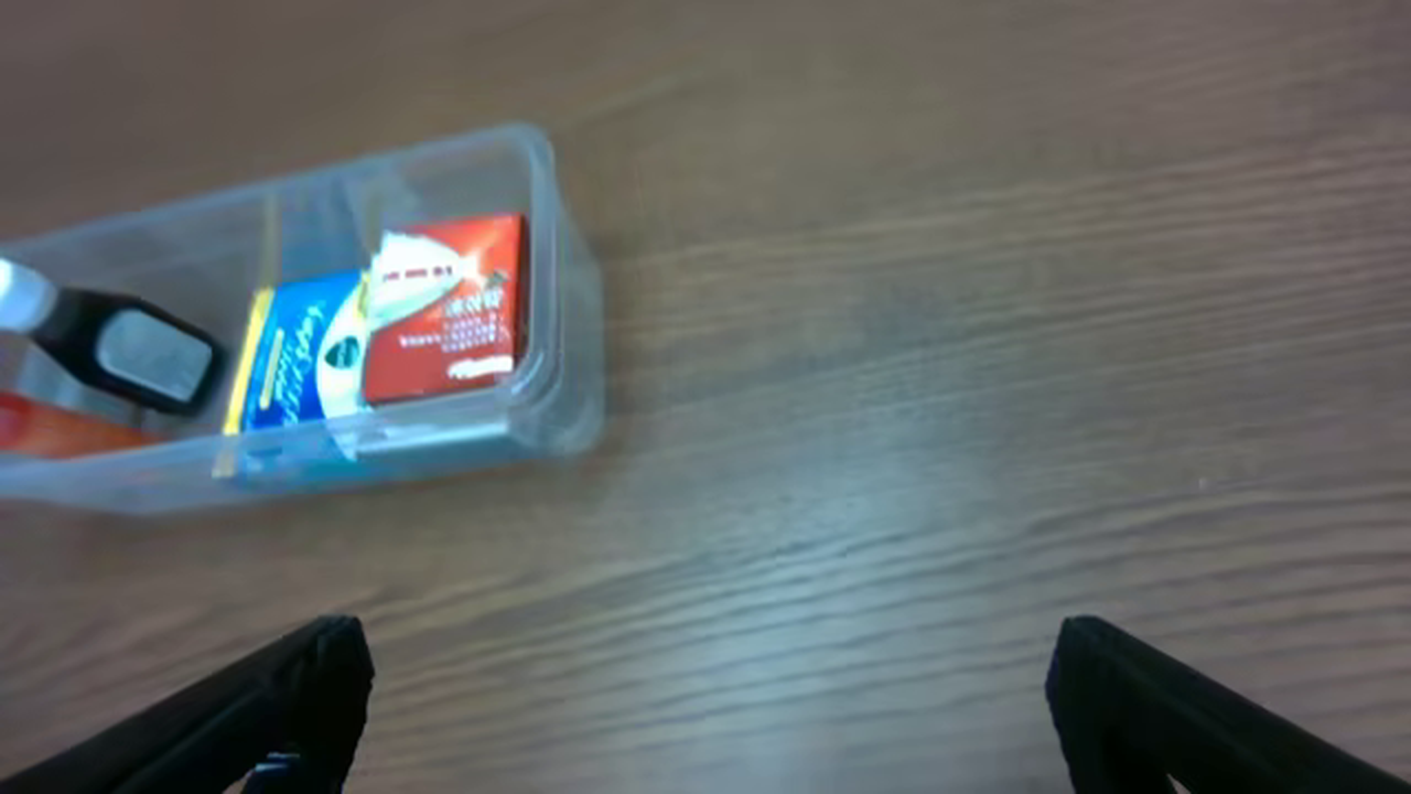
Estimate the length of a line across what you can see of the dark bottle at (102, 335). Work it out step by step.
Actual size ≈ 4.9 cm
Endpoints: (84, 383), (118, 296)
Apparent size = √((118 - 84)² + (383 - 296)²) = 93 px
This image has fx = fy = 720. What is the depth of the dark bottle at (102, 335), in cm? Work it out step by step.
Distance from the camera = focal length · actual size / apparent size = 720 · 4.9 / 93 = 37.9 cm
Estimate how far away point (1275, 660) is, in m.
0.266
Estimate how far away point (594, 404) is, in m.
0.358
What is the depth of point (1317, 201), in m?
0.324
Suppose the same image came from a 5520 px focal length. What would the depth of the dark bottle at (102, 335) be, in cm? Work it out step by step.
Distance from the camera = focal length · actual size / apparent size = 5520 · 4.9 / 93 = 290.8 cm
